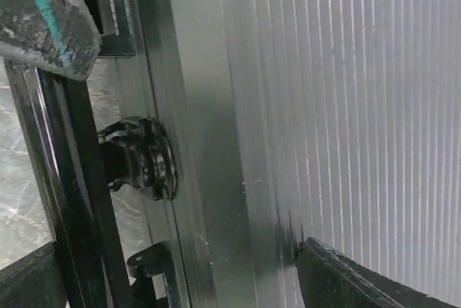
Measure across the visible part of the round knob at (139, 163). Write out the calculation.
Actual span: about 2.7 cm
Edges: (129, 117), (145, 191)
Span in the image = sqrt((145 - 129)^2 + (191 - 117)^2) = 76 px
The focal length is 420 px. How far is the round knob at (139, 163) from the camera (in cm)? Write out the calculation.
Depth = focal length * actual span / span in the image = 420 * 2.7 / 76 = 14.9 cm
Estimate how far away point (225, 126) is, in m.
0.12
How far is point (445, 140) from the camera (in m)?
0.17
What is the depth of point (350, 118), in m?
0.15
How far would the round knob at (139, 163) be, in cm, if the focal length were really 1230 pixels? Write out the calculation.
Depth = focal length * actual span / span in the image = 1230 * 2.7 / 76 = 43.7 cm
